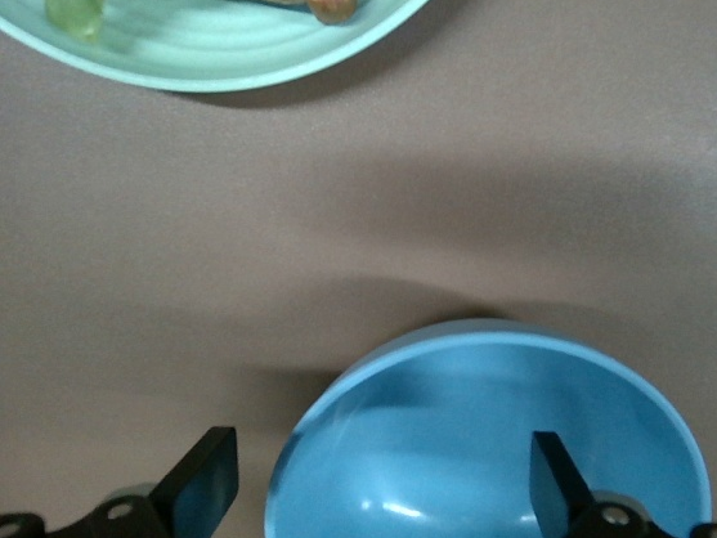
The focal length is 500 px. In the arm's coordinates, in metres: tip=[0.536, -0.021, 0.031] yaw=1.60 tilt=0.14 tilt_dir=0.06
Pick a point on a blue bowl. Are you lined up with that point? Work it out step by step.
Blue bowl: at (402, 475)
Going straight down, the gripper lands at: (388, 412)
Offset right in the picture ≈ 0.004 m
Offset up in the picture ≈ -0.027 m
Picture right, in the arm's axes = (cos(yaw), sin(yaw)) = (cos(1.60), sin(1.60)) = (-0.029, 1.000)
Picture up, in the arm's axes = (-sin(yaw), cos(yaw)) = (-1.000, -0.029)
Move = offset right × picture right + offset up × picture up = 0.004 × (-0.029, 1.000) + (-0.027) × (-1.000, -0.029) = (0.027, 0.005) m
Target = tip + move = (0.536, -0.021) + (0.027, 0.005) = (0.563, -0.016) m
Distance to move = √(0.027² + 0.005²) = 0.027 m
Lined up (within 0.02 m)? 0.027 ≥ 0.02, so no
